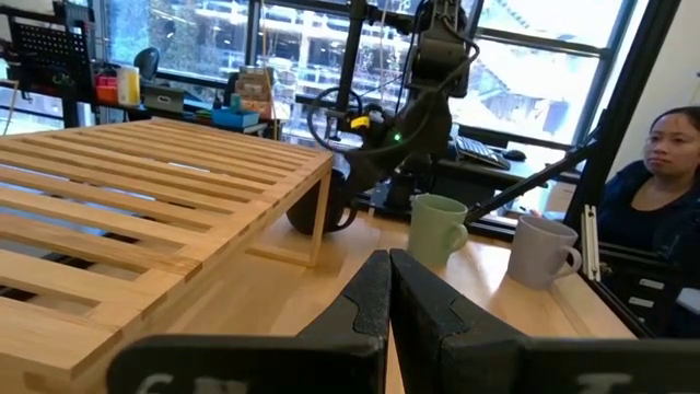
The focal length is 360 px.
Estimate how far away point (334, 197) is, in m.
0.56
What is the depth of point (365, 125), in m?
0.53
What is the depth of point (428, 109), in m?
0.45
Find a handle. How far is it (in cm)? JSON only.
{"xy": [570, 250], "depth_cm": 54.6}
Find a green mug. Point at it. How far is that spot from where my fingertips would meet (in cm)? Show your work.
Where the fingertips would meet: pixel (385, 262), depth ≈ 11.0 cm
Green mug: pixel (439, 234), depth ≈ 57.7 cm
Ahead = object depth - fingertip depth = 57.7 - 11.0 = 46.7 cm
Right of the fingertips ≈ 13.0 cm
Down from the fingertips ≈ 3.6 cm
Straight-line distance = √(ahead² + right² + down²) = √(46.7² + 13.0² + 3.6²) = 48.6 cm
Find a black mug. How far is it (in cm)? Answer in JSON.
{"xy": [302, 211], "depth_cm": 59.7}
